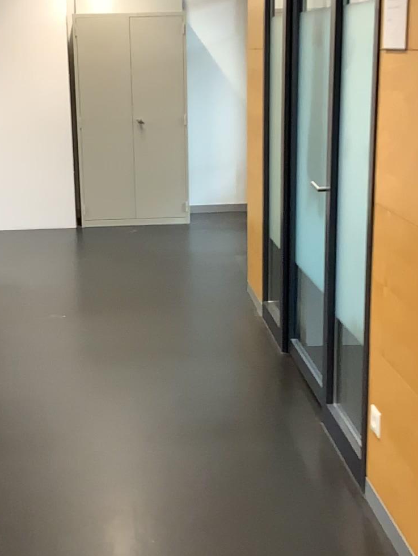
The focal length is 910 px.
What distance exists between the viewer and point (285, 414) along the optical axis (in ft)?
13.2

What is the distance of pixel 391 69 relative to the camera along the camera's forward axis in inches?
112

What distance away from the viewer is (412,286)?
2.74 m

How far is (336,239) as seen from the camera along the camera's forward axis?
3.72 metres

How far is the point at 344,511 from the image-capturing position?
10.5 ft

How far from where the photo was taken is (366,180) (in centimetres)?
318

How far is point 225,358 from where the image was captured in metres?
4.73

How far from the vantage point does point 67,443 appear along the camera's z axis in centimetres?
374

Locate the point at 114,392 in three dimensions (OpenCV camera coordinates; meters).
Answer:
(-0.44, 0.54, 4.28)

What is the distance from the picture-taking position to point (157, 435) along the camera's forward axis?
3.83 metres
